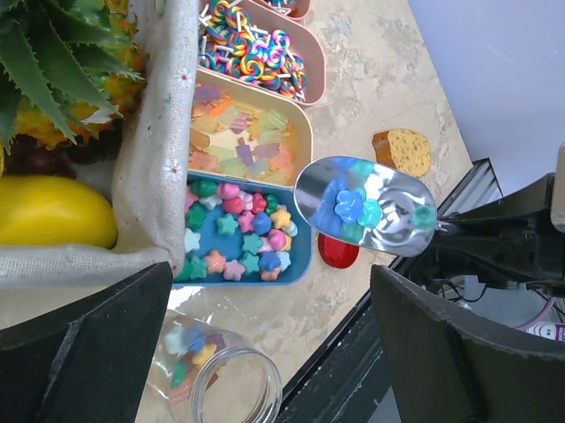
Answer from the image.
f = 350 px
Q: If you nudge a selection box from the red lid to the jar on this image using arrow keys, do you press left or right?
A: left
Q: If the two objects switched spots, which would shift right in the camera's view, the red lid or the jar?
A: the jar
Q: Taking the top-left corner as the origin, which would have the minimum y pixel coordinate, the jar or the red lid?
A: the red lid
